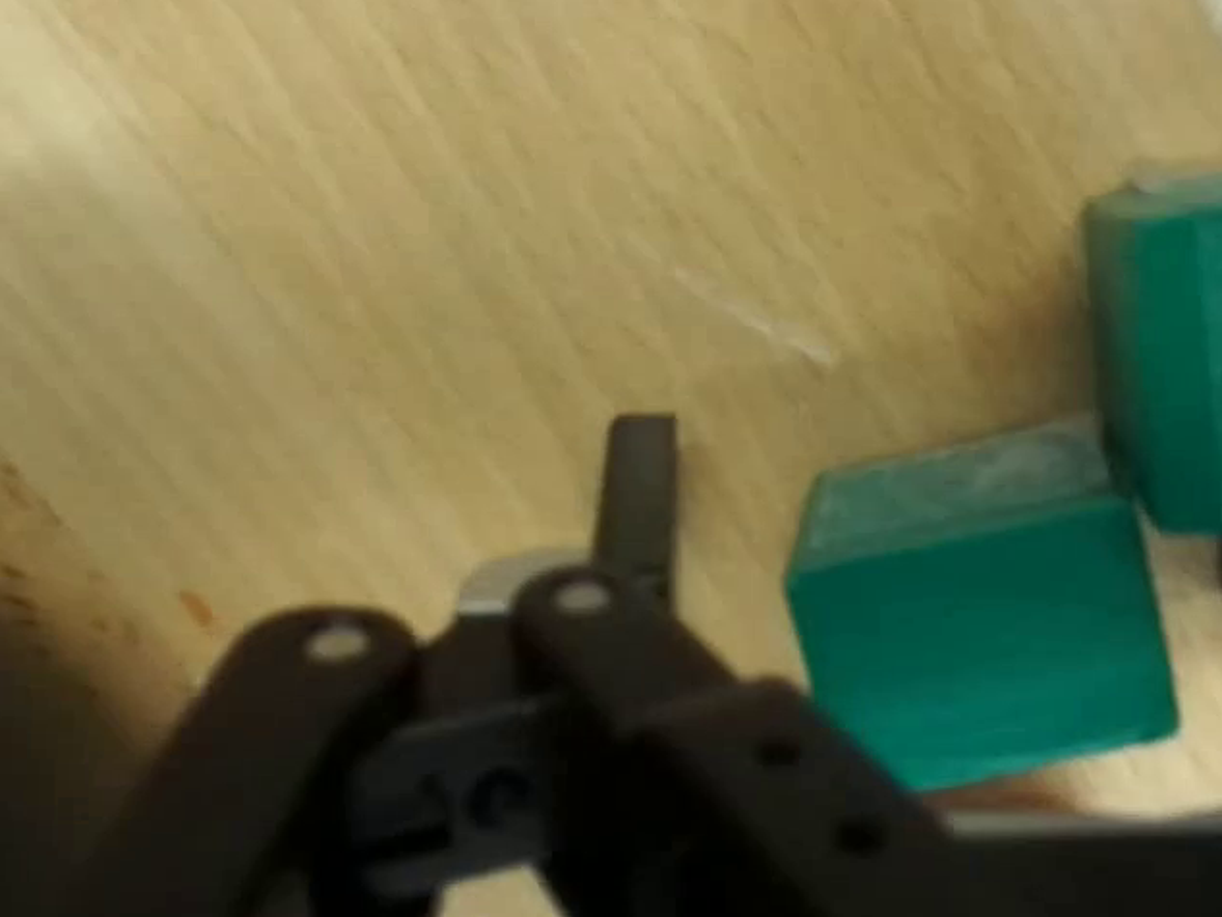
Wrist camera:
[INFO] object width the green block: 3.2 cm.
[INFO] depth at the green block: 12.9 cm.
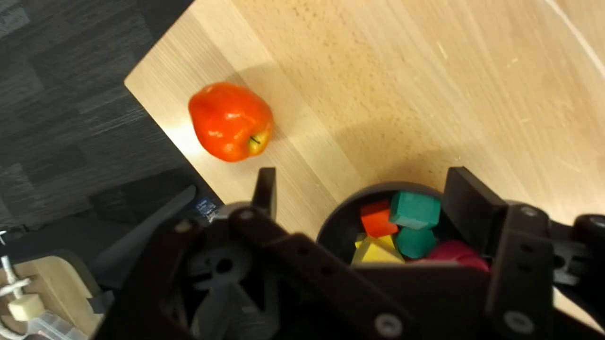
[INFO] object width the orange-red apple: 7.6 cm.
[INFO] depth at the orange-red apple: 32.5 cm.
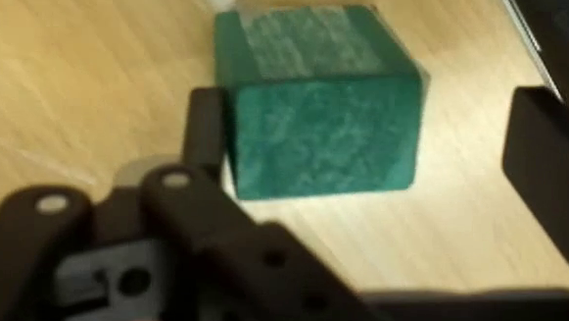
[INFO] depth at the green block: 14.7 cm.
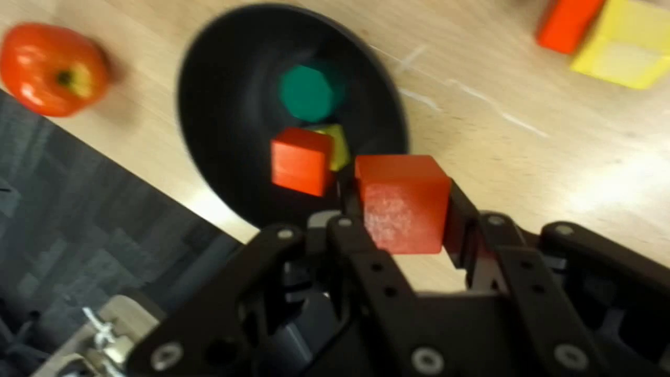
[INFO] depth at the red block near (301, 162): 26.1 cm.
